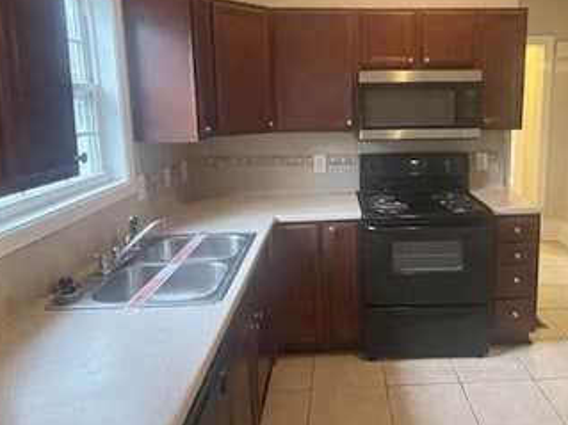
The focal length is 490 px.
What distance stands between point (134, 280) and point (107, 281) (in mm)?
117

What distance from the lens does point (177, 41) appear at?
2508mm

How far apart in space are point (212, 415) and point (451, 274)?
5.87 feet

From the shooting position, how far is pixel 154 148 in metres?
2.84

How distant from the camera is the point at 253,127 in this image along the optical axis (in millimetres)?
3058

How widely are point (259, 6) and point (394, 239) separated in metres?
1.68

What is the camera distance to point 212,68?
276 cm

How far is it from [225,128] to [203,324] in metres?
1.58

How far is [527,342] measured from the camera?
3.01m

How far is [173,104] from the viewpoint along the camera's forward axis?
102 inches

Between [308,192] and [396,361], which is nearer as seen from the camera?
[396,361]

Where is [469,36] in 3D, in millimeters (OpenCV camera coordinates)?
(1181, -1122, 2895)

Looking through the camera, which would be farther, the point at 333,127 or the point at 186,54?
the point at 333,127

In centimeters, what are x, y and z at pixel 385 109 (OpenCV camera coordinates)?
(65, -65, 298)

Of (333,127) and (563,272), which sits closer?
(333,127)

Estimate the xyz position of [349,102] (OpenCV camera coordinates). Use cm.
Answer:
(44, -72, 307)

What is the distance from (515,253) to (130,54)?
7.94ft

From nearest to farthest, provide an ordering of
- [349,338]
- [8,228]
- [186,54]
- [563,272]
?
1. [8,228]
2. [186,54]
3. [349,338]
4. [563,272]

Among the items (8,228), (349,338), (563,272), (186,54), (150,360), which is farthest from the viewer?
(563,272)

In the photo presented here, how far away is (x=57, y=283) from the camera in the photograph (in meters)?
1.87

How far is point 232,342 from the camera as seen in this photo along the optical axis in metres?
1.77

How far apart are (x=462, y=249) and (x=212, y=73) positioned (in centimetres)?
173

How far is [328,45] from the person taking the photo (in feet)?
9.86
